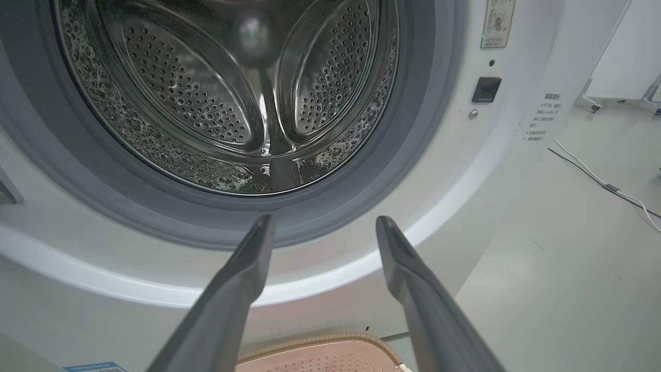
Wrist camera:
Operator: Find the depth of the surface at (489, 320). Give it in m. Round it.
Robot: I'd estimate 0.51 m.
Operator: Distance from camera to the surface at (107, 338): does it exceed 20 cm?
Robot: Yes.
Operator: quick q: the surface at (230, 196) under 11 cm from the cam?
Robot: No.
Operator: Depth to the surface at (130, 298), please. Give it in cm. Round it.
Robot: Maybe 24 cm.
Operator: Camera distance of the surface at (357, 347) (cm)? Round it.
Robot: About 33 cm.
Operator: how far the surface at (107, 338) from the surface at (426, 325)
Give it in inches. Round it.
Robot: I'd say 15 in.
